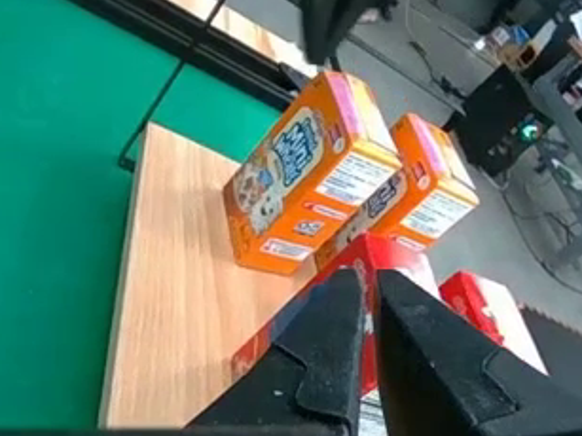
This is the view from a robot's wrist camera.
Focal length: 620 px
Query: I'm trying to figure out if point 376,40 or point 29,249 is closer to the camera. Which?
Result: Point 29,249.
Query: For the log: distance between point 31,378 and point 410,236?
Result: Approximately 24.1cm.
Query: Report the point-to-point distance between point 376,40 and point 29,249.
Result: Approximately 365.6cm.
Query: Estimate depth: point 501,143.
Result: Approximately 350.2cm.
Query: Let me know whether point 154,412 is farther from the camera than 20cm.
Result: Yes.
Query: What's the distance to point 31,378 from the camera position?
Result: Approximately 32.5cm.
